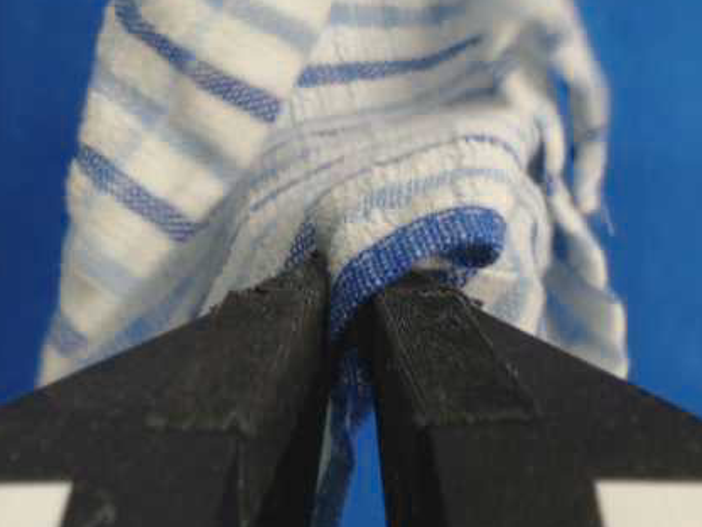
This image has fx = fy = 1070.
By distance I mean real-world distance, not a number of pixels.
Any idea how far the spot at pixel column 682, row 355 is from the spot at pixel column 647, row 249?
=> 3.4 centimeters
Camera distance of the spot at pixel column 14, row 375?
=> Somewhere near 32.5 centimeters.
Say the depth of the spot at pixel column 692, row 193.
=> I'd estimate 33.5 centimeters.
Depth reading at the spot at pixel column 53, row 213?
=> About 34.0 centimeters from the camera.
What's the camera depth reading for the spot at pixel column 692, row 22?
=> The spot at pixel column 692, row 22 sits about 35.0 centimeters away.
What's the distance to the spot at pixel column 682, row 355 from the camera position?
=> The camera is 32.3 centimeters from the spot at pixel column 682, row 355.
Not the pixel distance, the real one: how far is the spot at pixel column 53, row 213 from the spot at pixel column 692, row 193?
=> About 20.1 centimeters.
